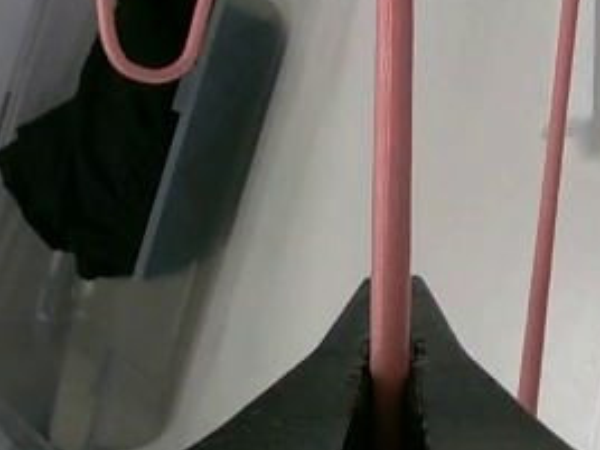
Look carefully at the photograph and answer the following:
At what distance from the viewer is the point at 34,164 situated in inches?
31.67

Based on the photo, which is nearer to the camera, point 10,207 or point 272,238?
point 272,238

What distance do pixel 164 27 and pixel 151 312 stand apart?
229 millimetres

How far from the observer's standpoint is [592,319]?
0.462 metres

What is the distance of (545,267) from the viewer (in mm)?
482

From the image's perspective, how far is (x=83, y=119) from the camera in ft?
2.493

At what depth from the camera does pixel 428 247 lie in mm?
557

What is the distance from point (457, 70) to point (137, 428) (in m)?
0.378

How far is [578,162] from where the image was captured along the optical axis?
479 mm

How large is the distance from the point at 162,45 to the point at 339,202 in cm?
21.0

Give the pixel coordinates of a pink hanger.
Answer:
(392, 77)

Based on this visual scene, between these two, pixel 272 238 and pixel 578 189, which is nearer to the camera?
pixel 578 189

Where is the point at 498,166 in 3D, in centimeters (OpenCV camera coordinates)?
(12.1, -3.5, 52.3)

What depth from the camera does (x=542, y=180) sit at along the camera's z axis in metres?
0.489

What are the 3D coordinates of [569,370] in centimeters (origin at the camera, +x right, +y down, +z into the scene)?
(14.7, 7.9, 46.8)

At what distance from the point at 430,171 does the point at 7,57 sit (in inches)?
20.16

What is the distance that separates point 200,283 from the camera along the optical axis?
2.375 feet

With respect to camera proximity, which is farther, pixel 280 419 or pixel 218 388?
pixel 218 388
